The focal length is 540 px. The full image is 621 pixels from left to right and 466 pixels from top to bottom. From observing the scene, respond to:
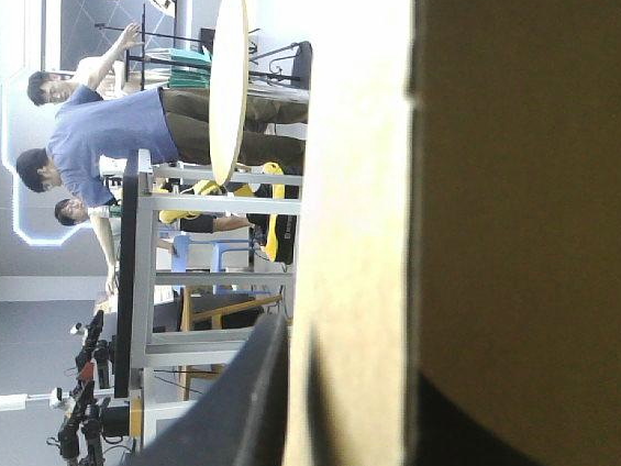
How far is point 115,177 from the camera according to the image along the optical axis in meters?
2.71

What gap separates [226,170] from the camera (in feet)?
7.04

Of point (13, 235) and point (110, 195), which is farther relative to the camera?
point (13, 235)

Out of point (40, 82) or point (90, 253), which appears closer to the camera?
point (40, 82)

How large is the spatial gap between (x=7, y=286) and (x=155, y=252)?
449.4 centimetres

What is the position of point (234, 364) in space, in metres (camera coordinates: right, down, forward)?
(-0.013, 0.022, 0.093)

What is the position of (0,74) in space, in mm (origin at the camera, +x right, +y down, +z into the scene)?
(-2944, -1515, 5175)

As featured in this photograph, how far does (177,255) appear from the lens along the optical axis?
15.088 ft

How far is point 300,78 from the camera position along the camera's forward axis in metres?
3.58

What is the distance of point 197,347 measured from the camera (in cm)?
211.3

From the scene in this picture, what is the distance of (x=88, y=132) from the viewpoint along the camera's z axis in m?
2.74

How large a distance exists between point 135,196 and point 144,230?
125 millimetres

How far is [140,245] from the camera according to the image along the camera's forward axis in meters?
1.83

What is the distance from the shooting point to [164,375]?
3309 mm

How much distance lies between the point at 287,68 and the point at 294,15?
1.180 feet

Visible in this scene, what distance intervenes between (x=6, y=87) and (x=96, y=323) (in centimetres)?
382.2

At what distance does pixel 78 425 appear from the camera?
1.94 m

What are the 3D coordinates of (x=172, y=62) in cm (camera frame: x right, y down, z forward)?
(-89.5, -110.8, 349.0)

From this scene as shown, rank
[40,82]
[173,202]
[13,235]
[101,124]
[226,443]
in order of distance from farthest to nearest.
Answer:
[13,235]
[40,82]
[101,124]
[173,202]
[226,443]

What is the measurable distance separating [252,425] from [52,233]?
6179 millimetres

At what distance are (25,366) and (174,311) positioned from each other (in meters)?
1.91

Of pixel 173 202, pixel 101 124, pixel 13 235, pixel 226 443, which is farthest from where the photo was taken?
pixel 13 235
